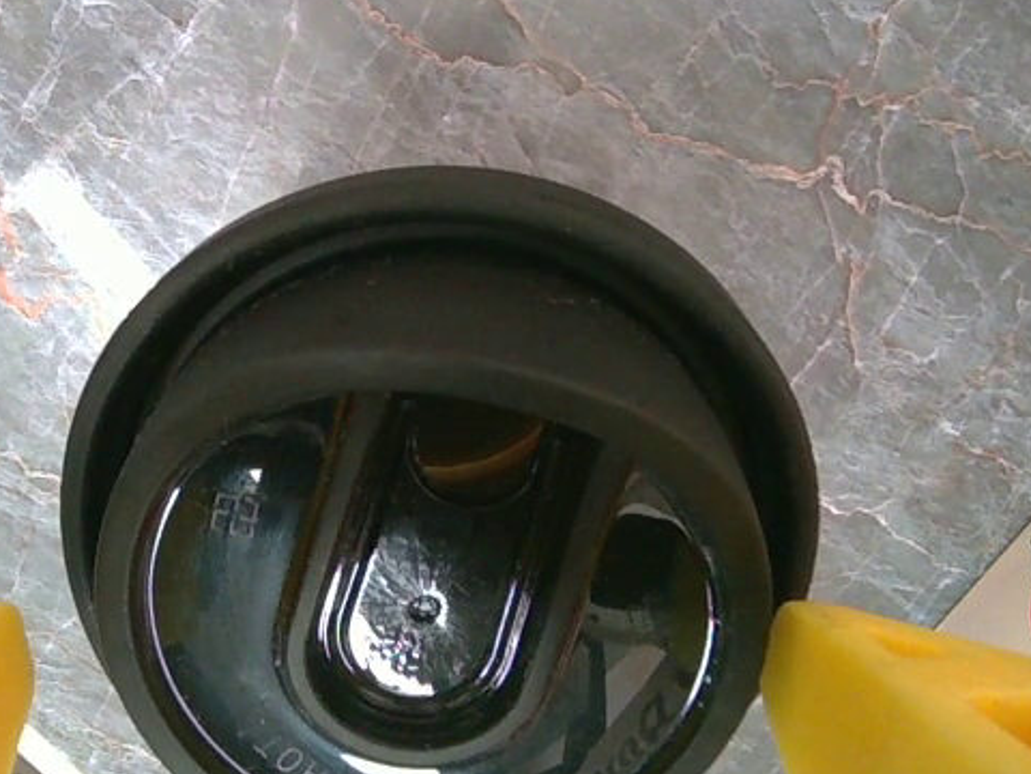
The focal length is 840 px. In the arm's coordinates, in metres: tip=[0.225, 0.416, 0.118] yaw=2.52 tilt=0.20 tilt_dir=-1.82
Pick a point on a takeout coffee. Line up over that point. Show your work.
Takeout coffee: pixel (439, 525)
Spot straight below the gripper: (396, 640)
Gap right in the image ≈ 0.006 m
Gap up in the image ≈ 0.016 m
Image right, in the arm's axes = (cos(yaw), sin(yaw)) = (cos(2.52), sin(2.52)) = (-0.813, 0.582)
Image up, in the arm's axes = (-sin(yaw), cos(yaw)) = (-0.582, -0.813)
Move = gap right × image right + gap up × image up = 0.006 × (-0.813, 0.582) + 0.016 × (-0.582, -0.813) = (-0.014, -0.010) m
Goal = tip + move = (0.225, 0.416) + (-0.014, -0.010) = (0.211, 0.406) m
Length of the move = √((-0.014)² + (-0.010)²) = 0.017 m
Lined up before the move (within 0.02 m)? 0.017 < 0.02, so yes
